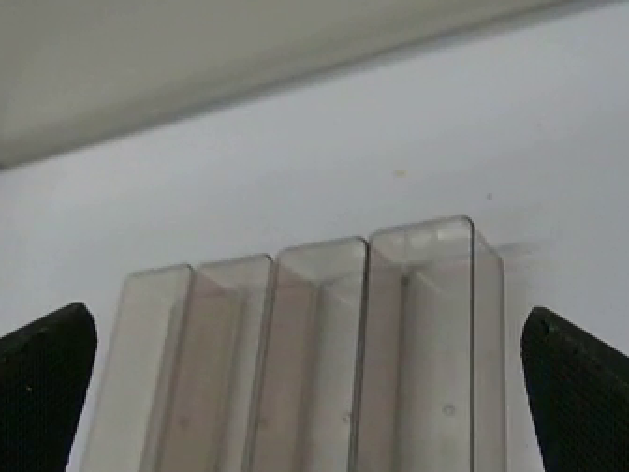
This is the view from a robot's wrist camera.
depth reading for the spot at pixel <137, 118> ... 85.6 centimeters
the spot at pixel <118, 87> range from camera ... 80.4 centimeters
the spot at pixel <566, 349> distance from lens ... 11.8 centimeters
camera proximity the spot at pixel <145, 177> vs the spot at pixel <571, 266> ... The spot at pixel <571, 266>
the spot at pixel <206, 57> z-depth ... 74.3 centimeters
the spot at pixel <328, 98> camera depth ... 69.7 centimeters
